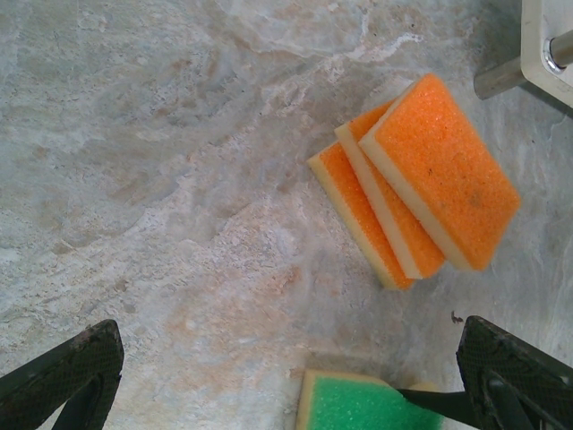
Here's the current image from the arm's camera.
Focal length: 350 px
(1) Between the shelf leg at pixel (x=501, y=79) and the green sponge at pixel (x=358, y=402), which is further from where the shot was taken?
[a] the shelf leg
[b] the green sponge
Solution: a
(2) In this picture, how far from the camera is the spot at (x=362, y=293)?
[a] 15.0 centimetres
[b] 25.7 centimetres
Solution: b
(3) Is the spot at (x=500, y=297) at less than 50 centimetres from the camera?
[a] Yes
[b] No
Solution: a
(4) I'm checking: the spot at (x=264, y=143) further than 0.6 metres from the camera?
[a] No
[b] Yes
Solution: a
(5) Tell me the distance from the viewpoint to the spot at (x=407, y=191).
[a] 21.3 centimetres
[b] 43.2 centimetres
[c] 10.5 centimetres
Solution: a
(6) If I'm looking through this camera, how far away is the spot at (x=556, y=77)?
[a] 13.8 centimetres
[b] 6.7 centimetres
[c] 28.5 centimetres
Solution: c
